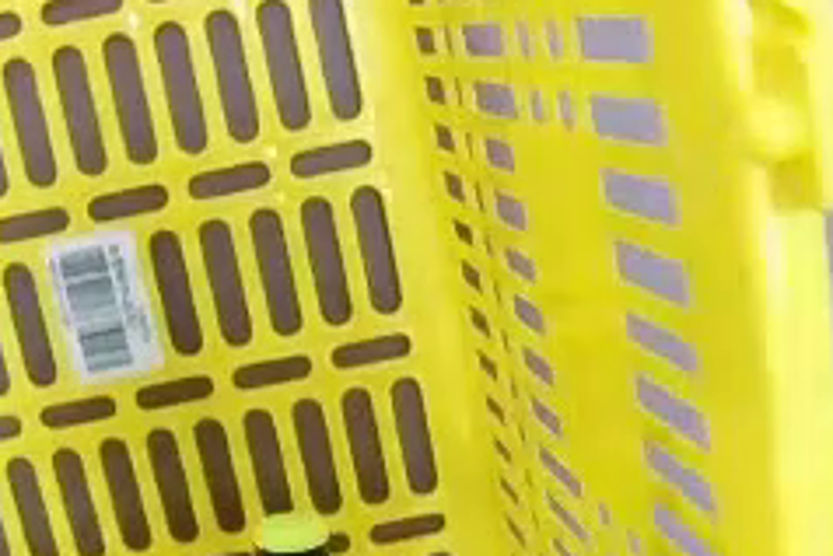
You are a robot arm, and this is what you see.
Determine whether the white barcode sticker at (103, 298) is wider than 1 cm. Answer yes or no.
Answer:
Yes
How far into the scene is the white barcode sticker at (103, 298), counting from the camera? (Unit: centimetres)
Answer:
34.0 cm
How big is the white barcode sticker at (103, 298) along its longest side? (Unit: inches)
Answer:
1.5 in
